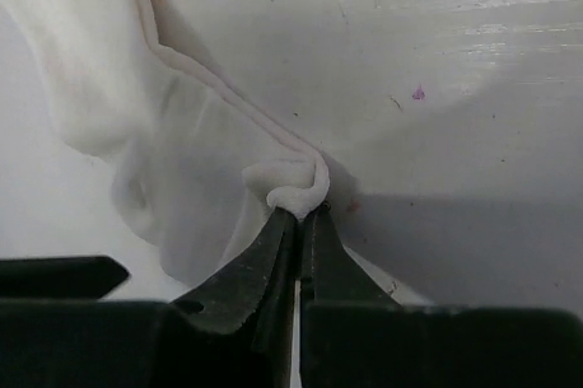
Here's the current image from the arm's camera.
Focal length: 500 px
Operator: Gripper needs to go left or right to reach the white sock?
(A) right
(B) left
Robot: B
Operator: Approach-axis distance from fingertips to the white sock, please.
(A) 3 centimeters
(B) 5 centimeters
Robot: A
